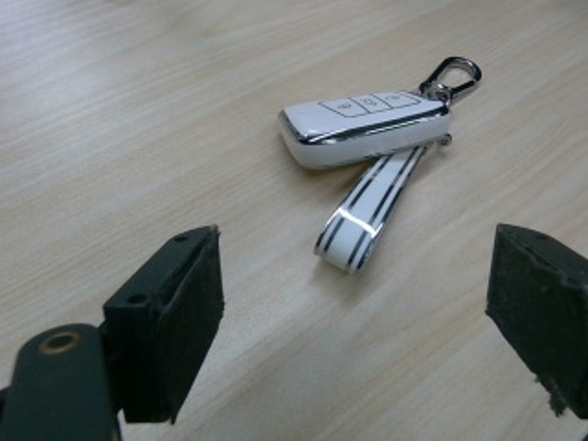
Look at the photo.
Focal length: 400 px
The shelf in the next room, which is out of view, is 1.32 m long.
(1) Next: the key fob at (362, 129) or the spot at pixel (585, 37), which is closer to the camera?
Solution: The key fob at (362, 129).
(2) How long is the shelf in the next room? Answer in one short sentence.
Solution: The shelf in the next room is 1.32 m long.
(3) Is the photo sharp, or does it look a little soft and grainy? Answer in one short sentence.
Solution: The photo looks a little soft and grainy.
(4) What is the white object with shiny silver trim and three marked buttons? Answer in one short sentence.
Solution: It is a car key fob.
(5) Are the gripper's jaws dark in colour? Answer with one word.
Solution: Yes
